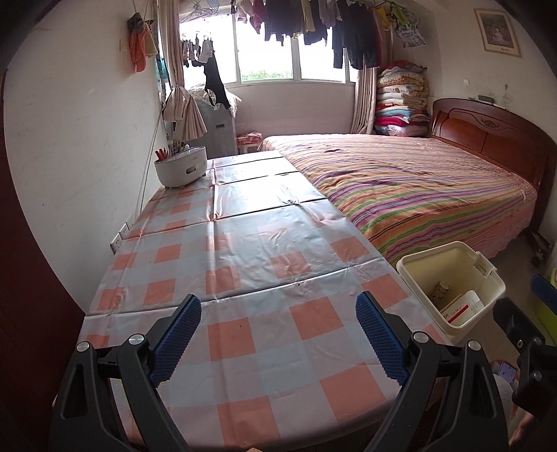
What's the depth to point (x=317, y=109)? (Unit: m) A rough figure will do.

Close to 2.51 metres.

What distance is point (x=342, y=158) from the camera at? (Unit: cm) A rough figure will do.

Close to 88 centimetres.

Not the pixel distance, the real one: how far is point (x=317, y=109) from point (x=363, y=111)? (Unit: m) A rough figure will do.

Looks like 0.65 metres.

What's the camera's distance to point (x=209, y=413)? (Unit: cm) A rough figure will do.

Estimated at 16 centimetres.

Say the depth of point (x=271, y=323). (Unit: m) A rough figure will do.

About 0.26 metres.

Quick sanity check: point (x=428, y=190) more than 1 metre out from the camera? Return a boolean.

False

